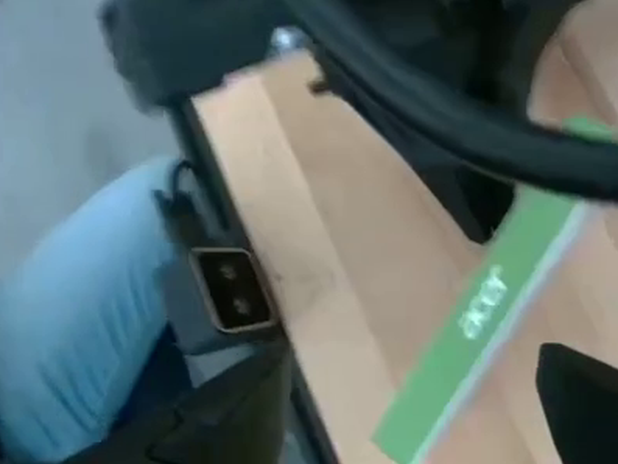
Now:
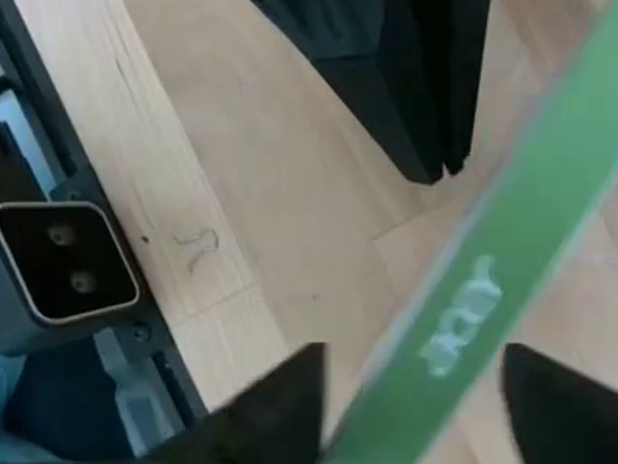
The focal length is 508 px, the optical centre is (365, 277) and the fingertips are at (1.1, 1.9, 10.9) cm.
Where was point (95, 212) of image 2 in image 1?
[247, 256]
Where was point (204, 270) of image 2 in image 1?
[321, 300]
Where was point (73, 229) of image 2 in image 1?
[234, 268]
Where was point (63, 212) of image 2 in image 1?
[228, 256]
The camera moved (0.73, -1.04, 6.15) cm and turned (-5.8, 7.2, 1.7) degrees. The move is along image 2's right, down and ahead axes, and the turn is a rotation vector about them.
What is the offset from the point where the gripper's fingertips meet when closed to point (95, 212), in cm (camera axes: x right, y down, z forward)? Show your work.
In image 1: (247, 256)
Lens distortion: small
Corrected for the turn = (247, 256) rotated by (5.8, -7.2, -1.7) degrees = (174, 207)
Disparity in x = 174 − 95 = 79 px
Pixels from centre = 174 − 365 = -191 px
Depth = (focal length × move right − pixels from centre × move ahead) ÷ disparity = (508 × 0.73 − (-191) × 6.15) ÷ 79 = (370.84 − (-1174.65)) ÷ 79 = 1545.49 ÷ 79 = 19.6 cm
Right of the camera = (x − centre x) × depth ÷ focal length = (95 − 365) × 19.6 ÷ 508 = -10.4 cm
Down from the camera = (y − centre y) × depth ÷ focal length = (212 − 277) × 19.6 ÷ 508 = -2.5 cm
From the fingertips = (right, down, depth) − fingertips = (-10.4, -2.5, 19.6) − (1.1, 1.9, 10.9) = (-11.5, -4.4, 8.7) cm
Between the fingers? no
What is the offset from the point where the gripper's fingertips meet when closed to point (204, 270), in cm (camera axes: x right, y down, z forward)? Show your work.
In image 1: (321, 300)
Lens distortion: small
Corrected for the turn = (321, 300) rotated by (5.8, -7.2, -1.7) degrees = (256, 251)
Disparity in x = 256 − 204 = 52 px
Pixels from centre = 256 − 365 = -109 px
Depth = (focal length × move right − pixels from centre × move ahead) ÷ disparity = (508 × 0.73 − (-109) × 6.15) ÷ 52 = (370.84 − (-670.35)) ÷ 52 = 1041.19 ÷ 52 = 20.0 cm
Right of the camera = (x − centre x) × depth ÷ focal length = (204 − 365) × 20.0 ÷ 508 = -6.3 cm
Down from the camera = (y − centre y) × depth ÷ focal length = (270 − 277) × 20.0 ÷ 508 = -0.3 cm
From the fingertips = (right, down, depth) − fingertips = (-6.3, -0.3, 20.0) − (1.1, 1.9, 10.9) = (-7.4, -2.2, 9.1) cm
Between the fingers? no
